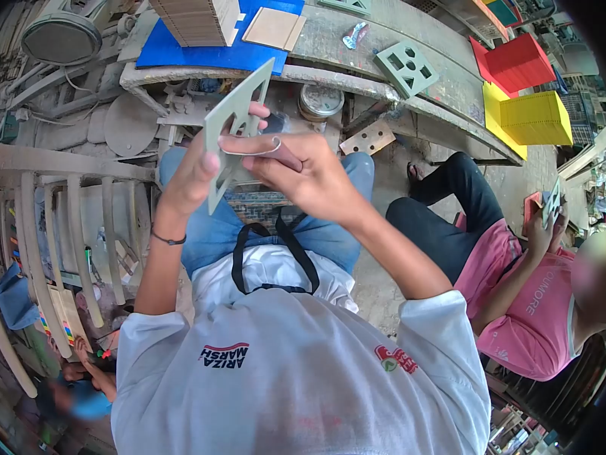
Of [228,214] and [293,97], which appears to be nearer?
[228,214]

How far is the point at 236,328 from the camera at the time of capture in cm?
23.9

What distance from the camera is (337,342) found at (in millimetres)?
214

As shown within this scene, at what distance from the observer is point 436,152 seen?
1125mm

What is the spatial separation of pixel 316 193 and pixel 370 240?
8.4 cm

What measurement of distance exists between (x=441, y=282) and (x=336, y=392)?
0.681ft

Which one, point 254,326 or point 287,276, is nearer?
point 254,326

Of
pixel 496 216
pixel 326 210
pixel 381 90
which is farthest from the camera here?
pixel 496 216

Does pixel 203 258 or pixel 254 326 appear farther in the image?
pixel 203 258

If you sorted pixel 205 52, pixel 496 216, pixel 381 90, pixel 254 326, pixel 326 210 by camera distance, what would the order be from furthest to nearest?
pixel 496 216 → pixel 381 90 → pixel 205 52 → pixel 254 326 → pixel 326 210

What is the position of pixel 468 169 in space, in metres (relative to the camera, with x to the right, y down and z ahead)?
(0.585, -0.206, 0.651)

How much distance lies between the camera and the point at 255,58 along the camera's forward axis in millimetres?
380

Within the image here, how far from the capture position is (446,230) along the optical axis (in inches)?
24.24

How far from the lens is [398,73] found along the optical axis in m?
0.405

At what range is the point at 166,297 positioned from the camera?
266 millimetres

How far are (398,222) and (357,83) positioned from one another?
1.414 feet

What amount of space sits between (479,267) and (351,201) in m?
0.616

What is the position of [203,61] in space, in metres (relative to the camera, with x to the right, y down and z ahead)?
(-0.202, -0.354, 0.368)

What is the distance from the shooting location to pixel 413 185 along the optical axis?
1.104 metres

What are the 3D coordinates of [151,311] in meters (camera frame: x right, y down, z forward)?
(-0.205, 0.115, 0.254)

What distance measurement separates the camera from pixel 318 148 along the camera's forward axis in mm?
180

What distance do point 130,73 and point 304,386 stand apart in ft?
2.217

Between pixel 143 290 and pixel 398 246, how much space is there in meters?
0.314
